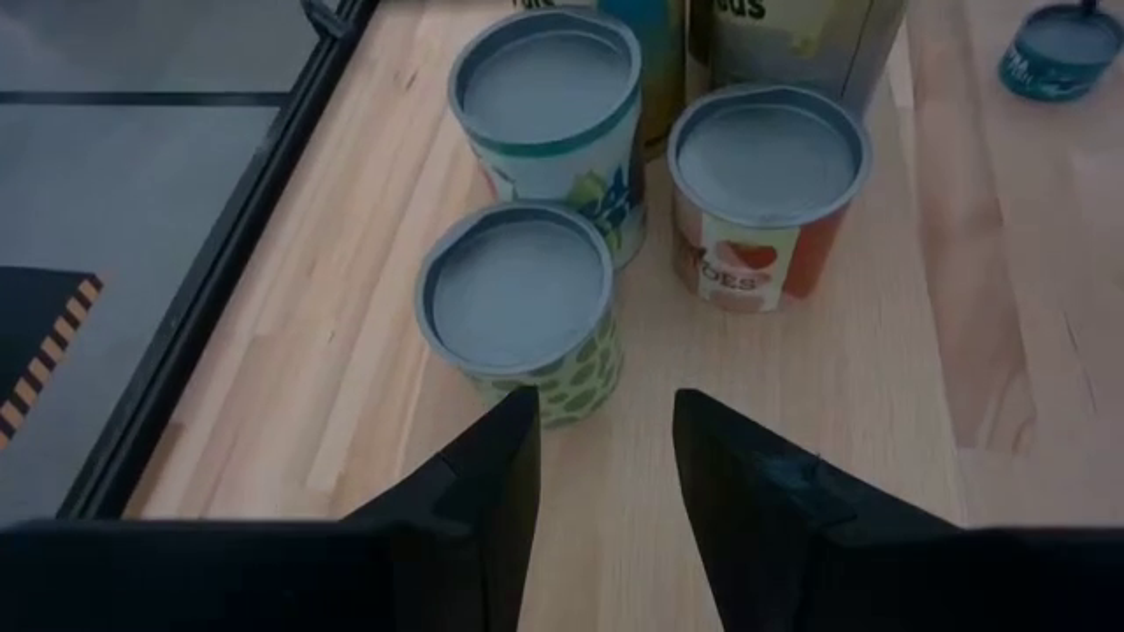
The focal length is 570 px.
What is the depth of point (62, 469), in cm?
146.1
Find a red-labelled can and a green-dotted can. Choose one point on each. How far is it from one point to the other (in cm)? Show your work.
Red-labelled can: at (766, 148), depth: about 19.5 cm
Green-dotted can: at (513, 306), depth: about 18.4 cm
Offset across the image: about 10.2 cm
Depth offset = 19.5 - 18.4 = 1.1 cm
Total distance = sqrt(offset across the image^2 + depth offset^2) = sqrt(10.2^2 + 1.1^2) = 10.3 cm
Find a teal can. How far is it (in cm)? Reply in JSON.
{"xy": [1066, 43], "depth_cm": 40.0}
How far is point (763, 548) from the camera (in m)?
0.072
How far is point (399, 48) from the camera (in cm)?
58.7
